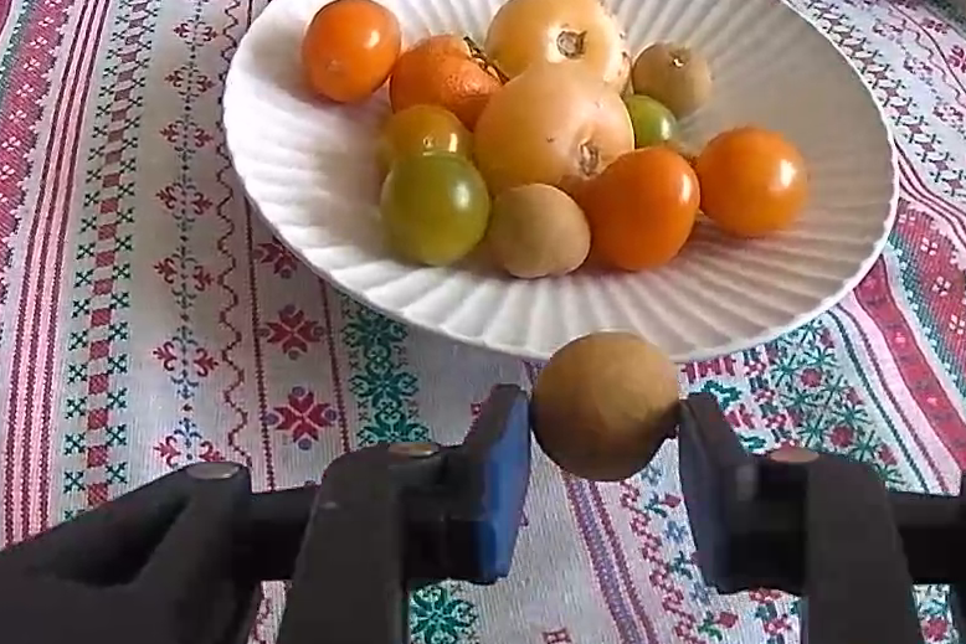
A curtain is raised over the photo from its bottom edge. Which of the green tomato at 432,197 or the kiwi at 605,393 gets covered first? The kiwi
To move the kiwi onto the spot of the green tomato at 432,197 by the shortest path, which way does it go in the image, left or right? Left
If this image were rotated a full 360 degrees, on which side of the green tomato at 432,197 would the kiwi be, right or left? Right
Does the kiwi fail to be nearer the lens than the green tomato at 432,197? No
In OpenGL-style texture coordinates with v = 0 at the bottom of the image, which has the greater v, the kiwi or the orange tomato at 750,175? The orange tomato
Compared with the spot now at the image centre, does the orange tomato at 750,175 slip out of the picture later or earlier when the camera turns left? Earlier
